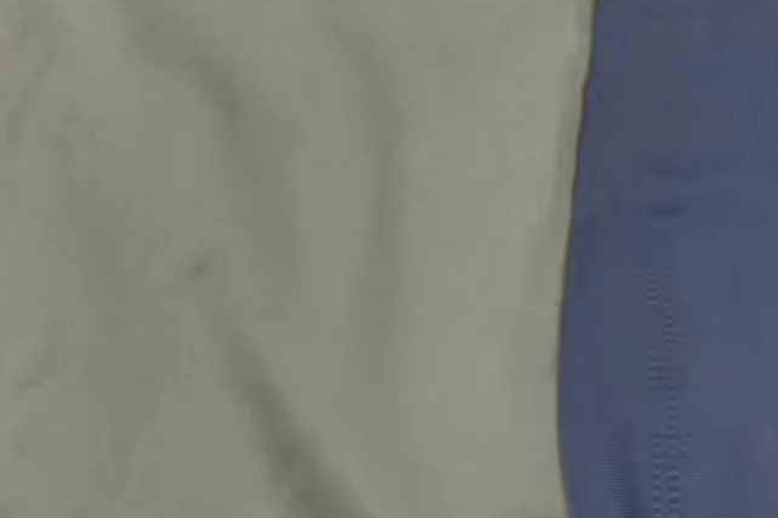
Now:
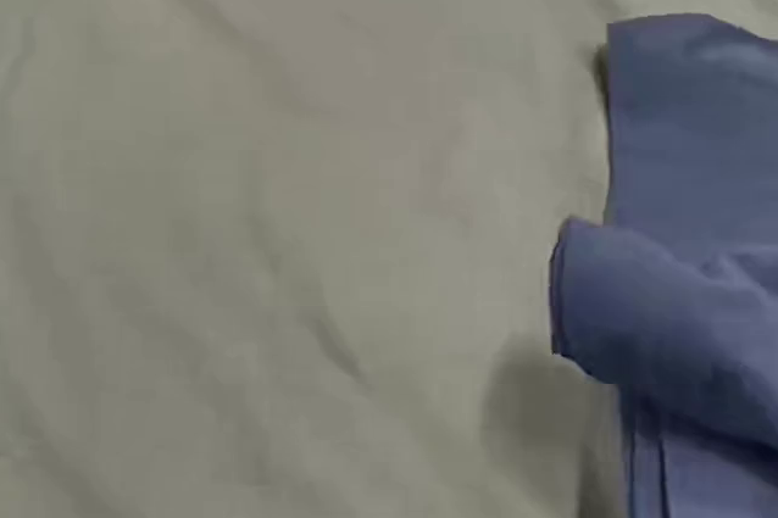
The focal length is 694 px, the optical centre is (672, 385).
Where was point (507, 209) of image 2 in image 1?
out of view
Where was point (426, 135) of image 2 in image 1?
out of view
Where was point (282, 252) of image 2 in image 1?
out of view
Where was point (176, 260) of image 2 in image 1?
out of view
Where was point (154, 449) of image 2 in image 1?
[228, 43]
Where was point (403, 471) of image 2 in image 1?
[427, 3]
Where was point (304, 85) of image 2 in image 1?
out of view
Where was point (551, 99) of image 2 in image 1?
out of view
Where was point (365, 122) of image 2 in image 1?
out of view
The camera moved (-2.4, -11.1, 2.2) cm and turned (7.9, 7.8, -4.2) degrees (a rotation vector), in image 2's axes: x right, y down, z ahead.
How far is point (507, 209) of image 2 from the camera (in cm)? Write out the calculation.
In image 1: out of view, so can't triangulate
Depth by eye ≈ 19.8 cm
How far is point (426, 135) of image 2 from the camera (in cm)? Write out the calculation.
In image 1: out of view, so can't triangulate
Depth by eye ≈ 21.1 cm
